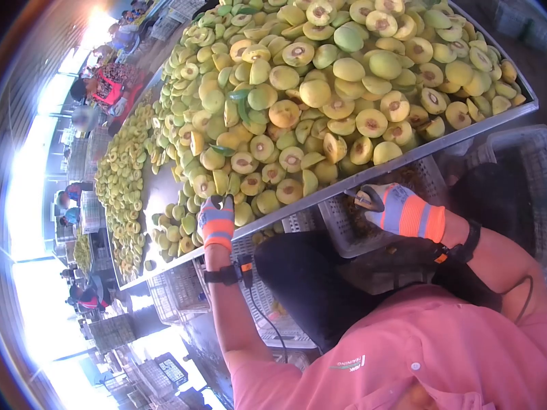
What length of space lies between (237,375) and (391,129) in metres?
0.521

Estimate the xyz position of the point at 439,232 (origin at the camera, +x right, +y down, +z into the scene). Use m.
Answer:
(0.233, 0.037, 0.227)

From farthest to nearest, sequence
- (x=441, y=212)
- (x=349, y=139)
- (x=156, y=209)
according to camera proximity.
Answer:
(x=156, y=209)
(x=349, y=139)
(x=441, y=212)

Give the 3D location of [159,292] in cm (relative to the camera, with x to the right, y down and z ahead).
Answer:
(-87.8, 63.1, 132.2)

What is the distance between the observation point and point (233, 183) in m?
0.517

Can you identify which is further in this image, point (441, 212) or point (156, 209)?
point (156, 209)

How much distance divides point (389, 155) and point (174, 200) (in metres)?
0.765

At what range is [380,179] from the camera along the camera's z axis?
0.716 metres

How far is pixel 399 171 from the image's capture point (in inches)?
26.60

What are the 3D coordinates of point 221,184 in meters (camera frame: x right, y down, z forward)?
(-0.124, -0.051, 0.493)

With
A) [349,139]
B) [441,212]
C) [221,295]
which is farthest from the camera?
[349,139]

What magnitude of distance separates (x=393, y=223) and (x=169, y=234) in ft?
2.411

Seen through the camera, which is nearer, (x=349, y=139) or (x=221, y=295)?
(x=221, y=295)

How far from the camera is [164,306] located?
1285 millimetres

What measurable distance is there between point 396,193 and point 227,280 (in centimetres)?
33.3

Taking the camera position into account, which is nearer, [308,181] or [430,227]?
[430,227]

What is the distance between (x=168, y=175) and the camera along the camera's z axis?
83.0cm

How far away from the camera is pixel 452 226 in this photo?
0.706 ft

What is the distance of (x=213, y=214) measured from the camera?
0.421m

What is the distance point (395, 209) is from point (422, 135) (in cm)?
19.4

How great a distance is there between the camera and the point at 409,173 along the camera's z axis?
64.6 cm

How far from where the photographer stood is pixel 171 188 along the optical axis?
80.1 cm

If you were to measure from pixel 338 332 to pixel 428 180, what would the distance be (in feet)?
1.697
